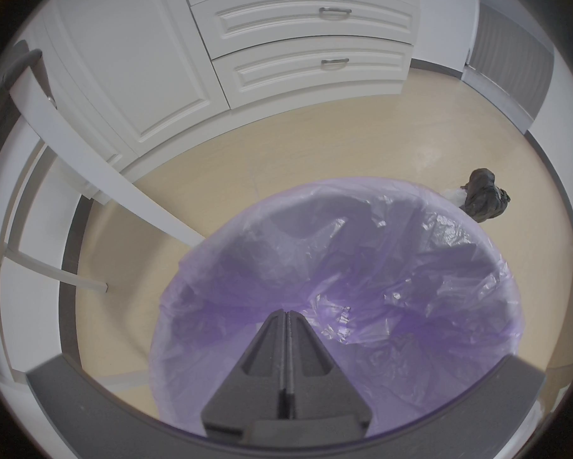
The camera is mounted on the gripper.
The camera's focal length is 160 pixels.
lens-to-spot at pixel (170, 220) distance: 19 cm
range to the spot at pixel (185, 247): 36 cm
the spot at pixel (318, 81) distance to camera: 46 cm
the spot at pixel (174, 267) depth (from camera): 35 cm
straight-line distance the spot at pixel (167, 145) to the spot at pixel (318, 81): 61 cm
